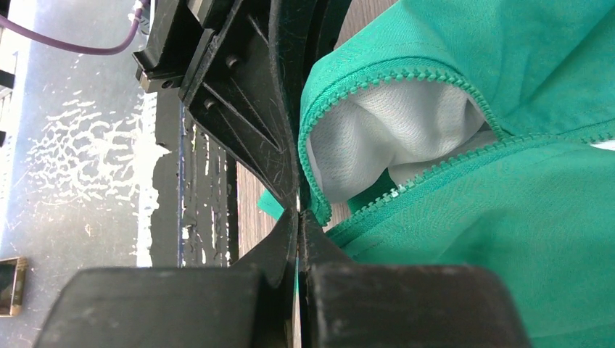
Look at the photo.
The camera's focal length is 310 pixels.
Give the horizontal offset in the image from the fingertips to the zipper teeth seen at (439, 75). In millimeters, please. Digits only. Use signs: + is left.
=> -45
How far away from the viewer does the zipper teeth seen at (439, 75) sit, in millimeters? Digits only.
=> 97
